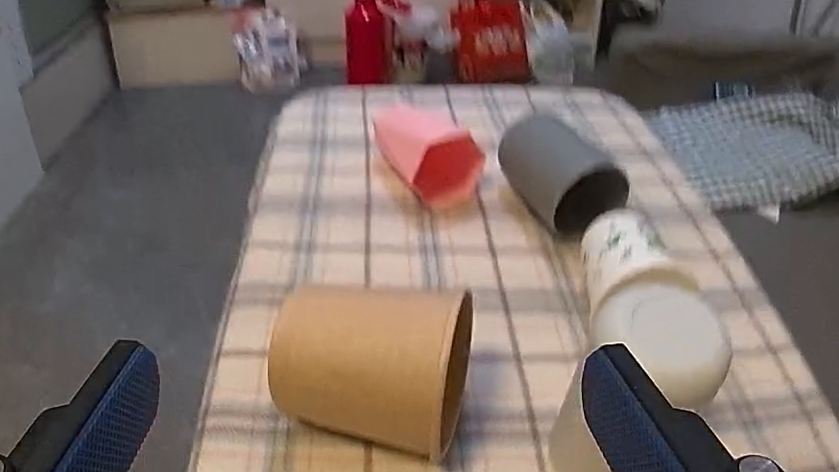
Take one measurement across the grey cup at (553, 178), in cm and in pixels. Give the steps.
Actual size ≈ 6.8 cm
Edge pixels: (526, 203), (592, 143)
Size in pixels = √((592 - 526)² + (203 - 143)²) = 89 px
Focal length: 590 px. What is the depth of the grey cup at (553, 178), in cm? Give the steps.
Distance from the camera = focal length × actual size / size in pixels = 590 × 6.8 / 89 = 45.1 cm
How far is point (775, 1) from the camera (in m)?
1.33
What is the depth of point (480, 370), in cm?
34.4
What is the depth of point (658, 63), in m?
1.05
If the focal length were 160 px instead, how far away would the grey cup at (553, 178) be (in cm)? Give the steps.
Distance from the camera = focal length × actual size / size in pixels = 160 × 6.8 / 89 = 12.2 cm
